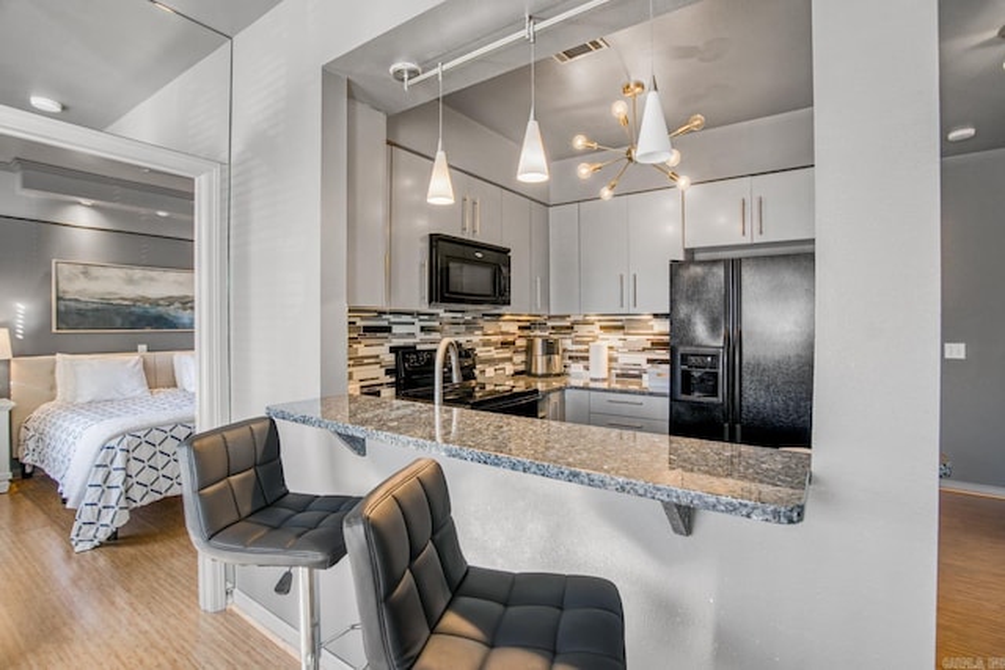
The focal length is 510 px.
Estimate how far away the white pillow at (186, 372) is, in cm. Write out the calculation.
Edge pixels: (184, 351), (186, 391)
Physical span ≈ 19.7 cm
Span in pixels = √((186 - 184)² + (391 - 351)²) = 40 px
Distance = focal length × physical span / span in pixels = 510 × 19.7 / 40 = 251.2 cm
